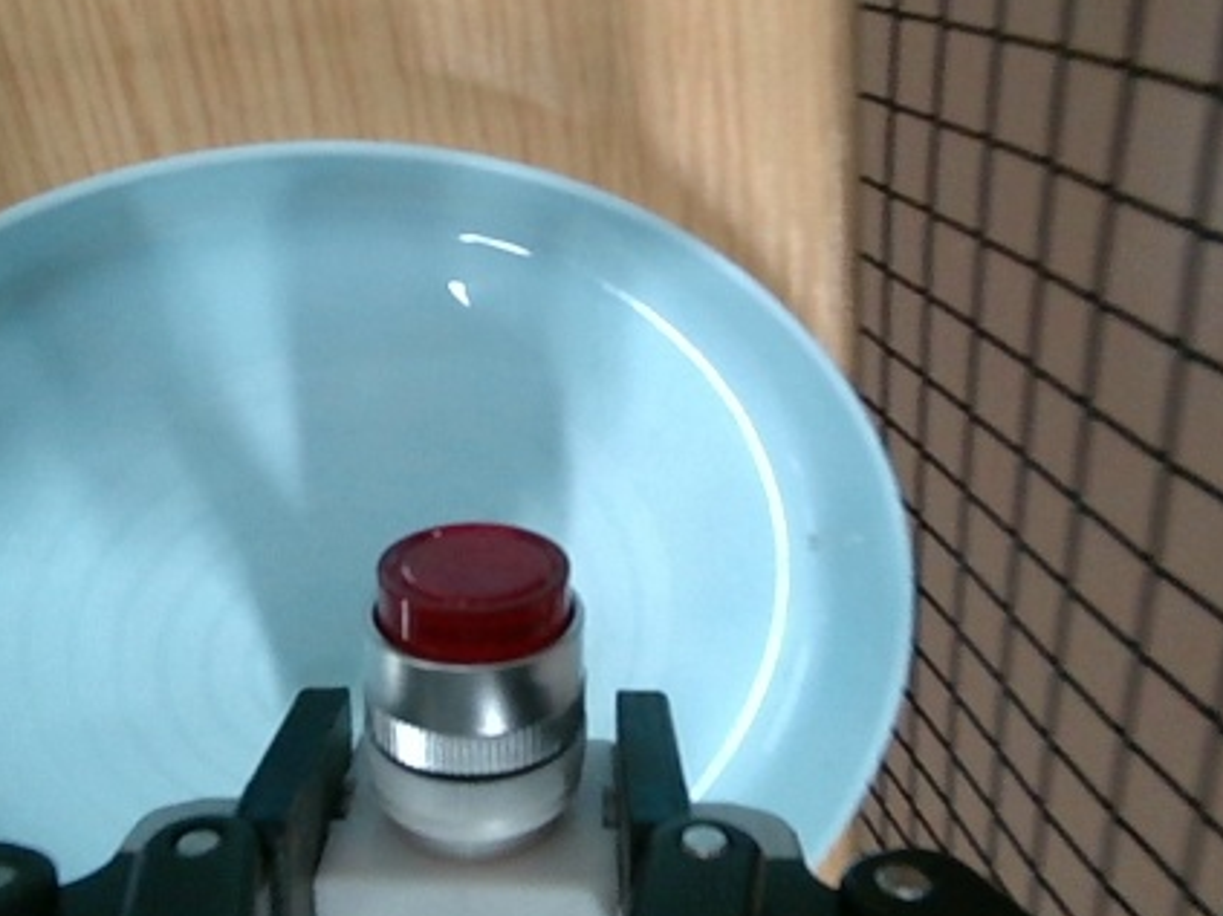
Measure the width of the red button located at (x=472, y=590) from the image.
~22 millimeters
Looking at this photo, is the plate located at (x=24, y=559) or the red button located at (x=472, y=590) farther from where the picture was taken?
The plate
